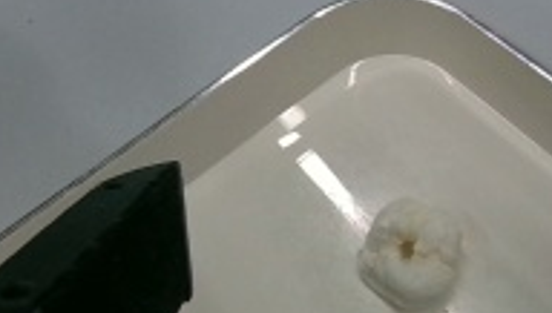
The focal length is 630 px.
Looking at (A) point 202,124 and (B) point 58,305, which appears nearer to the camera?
(B) point 58,305

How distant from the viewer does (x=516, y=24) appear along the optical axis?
0.557ft

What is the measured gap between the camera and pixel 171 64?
0.647 ft

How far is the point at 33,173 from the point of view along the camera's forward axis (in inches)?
7.45

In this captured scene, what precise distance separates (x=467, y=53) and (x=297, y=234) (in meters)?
0.063

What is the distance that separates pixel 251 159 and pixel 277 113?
0.048 ft

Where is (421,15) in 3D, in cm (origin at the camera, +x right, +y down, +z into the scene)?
(3.8, -3.7, 16.0)

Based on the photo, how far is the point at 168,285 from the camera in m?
0.091

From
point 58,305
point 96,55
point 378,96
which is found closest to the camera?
point 58,305

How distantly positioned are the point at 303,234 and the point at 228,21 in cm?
8.0

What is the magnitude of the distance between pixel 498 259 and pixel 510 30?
0.071 m

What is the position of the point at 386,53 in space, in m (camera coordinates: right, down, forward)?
(0.031, -0.029, 0.172)

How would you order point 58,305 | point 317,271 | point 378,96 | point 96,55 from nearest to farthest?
point 58,305, point 317,271, point 378,96, point 96,55

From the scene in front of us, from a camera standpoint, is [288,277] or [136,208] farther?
[288,277]

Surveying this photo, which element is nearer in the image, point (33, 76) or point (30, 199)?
point (30, 199)

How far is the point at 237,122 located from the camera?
0.553 feet

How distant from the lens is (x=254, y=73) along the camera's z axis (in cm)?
16.4

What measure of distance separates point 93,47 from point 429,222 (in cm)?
12.8

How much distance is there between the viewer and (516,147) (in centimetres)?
14.8

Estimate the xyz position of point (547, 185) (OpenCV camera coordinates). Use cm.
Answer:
(6.5, 0.7, 14.0)

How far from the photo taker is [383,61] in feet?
0.567

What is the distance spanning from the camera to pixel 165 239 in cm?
9.0
